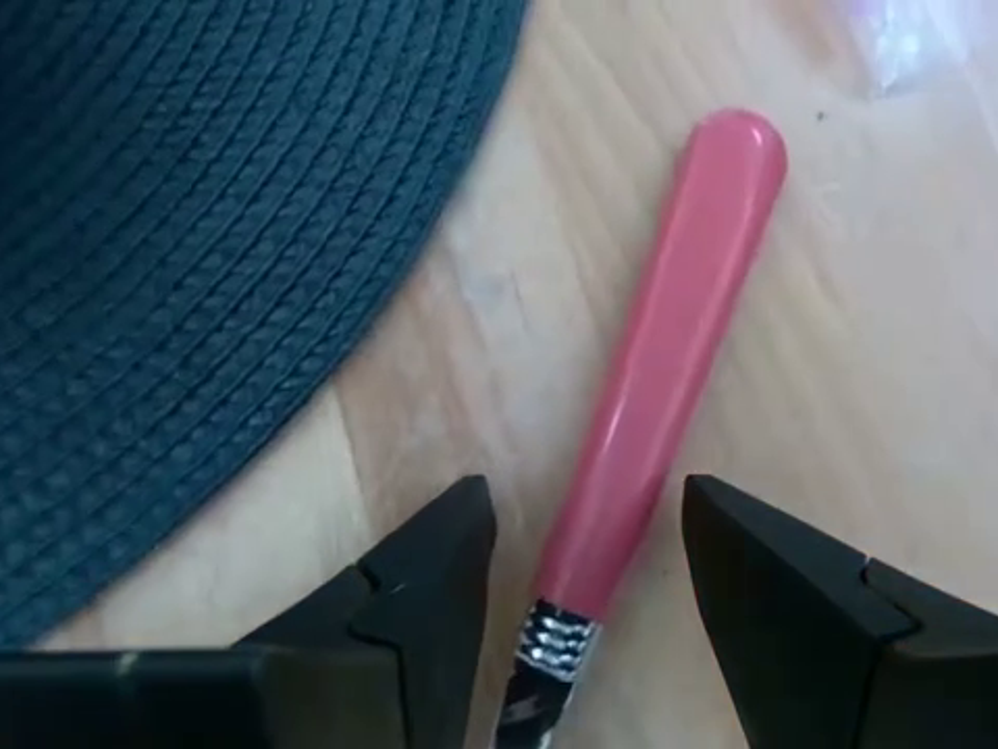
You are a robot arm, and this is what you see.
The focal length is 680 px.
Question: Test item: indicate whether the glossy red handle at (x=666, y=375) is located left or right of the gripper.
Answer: Right.

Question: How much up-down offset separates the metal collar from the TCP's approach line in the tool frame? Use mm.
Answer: Down: 11 mm.

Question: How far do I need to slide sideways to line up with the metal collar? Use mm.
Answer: Left: 5 mm.

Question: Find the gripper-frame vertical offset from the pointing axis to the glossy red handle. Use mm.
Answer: Up: 22 mm.

